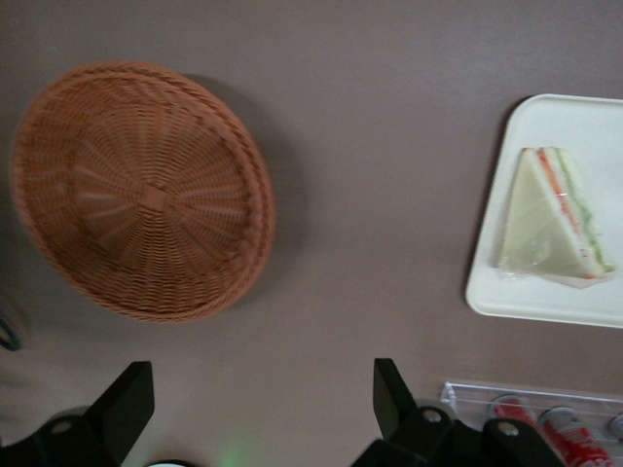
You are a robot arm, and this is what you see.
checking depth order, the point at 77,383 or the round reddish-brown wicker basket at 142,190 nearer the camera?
The round reddish-brown wicker basket at 142,190, I think.
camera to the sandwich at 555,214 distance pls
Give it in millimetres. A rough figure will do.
431 mm, roughly.
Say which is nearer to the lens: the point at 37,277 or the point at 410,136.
Closer: the point at 410,136
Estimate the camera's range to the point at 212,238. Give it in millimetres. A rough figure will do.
Estimated at 463 mm.
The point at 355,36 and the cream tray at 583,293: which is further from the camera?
The cream tray at 583,293 is deeper.
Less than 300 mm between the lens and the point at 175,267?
no
